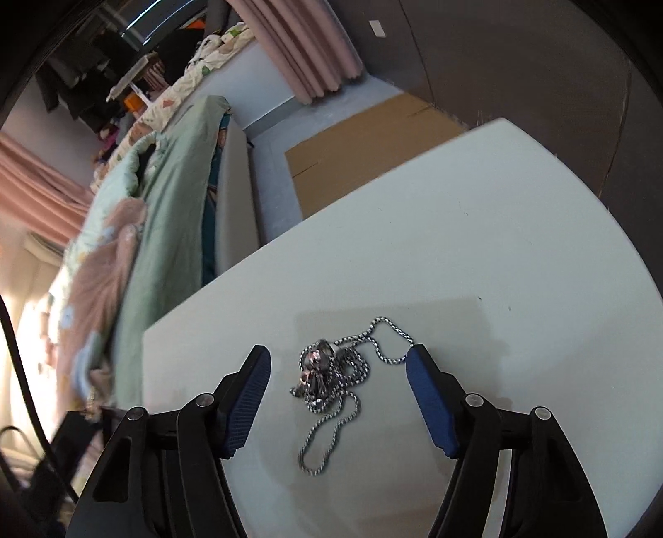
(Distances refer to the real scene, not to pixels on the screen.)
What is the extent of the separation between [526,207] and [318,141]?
1.094 meters

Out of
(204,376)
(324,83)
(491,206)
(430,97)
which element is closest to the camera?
(491,206)

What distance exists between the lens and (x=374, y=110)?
94.8 cm

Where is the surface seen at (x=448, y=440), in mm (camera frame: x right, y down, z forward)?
(35, 48, 62)

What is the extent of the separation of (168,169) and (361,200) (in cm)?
63.9

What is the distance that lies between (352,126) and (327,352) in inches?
43.28

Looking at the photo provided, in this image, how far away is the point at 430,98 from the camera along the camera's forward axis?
0.774 meters

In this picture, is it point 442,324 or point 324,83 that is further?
point 324,83

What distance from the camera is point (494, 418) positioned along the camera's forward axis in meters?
0.061

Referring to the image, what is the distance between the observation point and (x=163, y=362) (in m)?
0.206

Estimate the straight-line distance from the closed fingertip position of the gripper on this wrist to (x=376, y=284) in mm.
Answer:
45

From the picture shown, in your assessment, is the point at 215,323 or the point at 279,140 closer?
the point at 215,323

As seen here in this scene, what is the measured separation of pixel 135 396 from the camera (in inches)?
8.69

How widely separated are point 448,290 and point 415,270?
2.2 cm

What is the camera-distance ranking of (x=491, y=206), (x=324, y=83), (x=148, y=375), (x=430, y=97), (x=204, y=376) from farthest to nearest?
1. (x=324, y=83)
2. (x=430, y=97)
3. (x=148, y=375)
4. (x=204, y=376)
5. (x=491, y=206)

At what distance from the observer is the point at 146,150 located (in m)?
0.593

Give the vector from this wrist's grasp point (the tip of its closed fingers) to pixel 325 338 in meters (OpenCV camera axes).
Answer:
(-0.007, -0.006, 0.016)

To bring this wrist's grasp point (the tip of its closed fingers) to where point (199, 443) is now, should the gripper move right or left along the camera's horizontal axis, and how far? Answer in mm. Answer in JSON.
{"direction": "left", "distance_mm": 38}

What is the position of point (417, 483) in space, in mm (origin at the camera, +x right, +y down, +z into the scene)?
(40, 97, 92)

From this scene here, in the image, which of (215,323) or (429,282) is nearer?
(429,282)

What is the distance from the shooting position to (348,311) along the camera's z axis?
14.5 cm

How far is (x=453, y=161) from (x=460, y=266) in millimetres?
82

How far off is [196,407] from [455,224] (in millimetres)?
153

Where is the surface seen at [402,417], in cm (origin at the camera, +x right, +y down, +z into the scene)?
(3.3, 6.5, 11.0)

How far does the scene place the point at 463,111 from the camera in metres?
0.636

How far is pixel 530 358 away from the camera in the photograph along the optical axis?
9.2 centimetres

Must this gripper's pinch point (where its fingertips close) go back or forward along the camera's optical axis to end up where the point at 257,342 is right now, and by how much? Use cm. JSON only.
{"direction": "forward", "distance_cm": 3.5}
